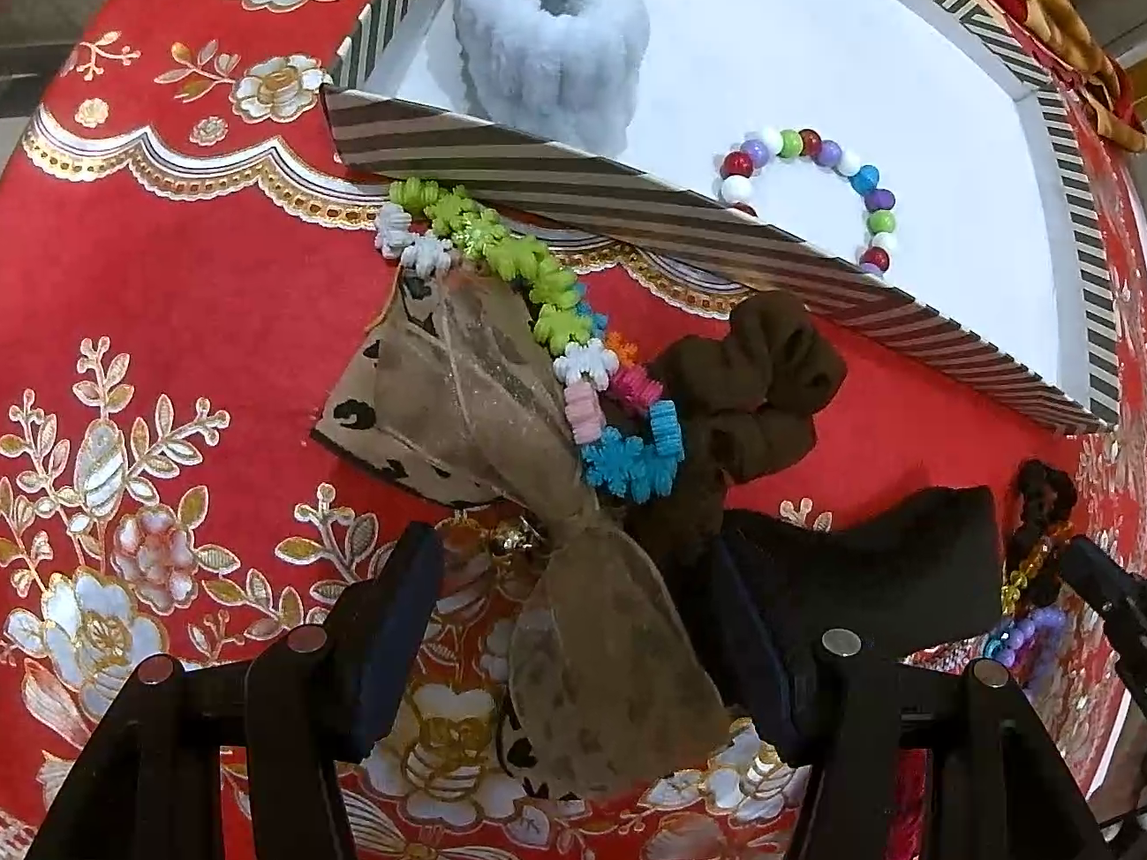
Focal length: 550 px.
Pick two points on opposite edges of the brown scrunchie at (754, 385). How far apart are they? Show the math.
Real span ≈ 3.8 cm
Edge pixels: (652, 362), (767, 474)
Apparent span = √((767 - 652)² + (474 - 362)²) = 161 px
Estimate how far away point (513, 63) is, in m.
0.099
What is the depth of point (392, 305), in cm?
12.5
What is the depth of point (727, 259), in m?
0.135
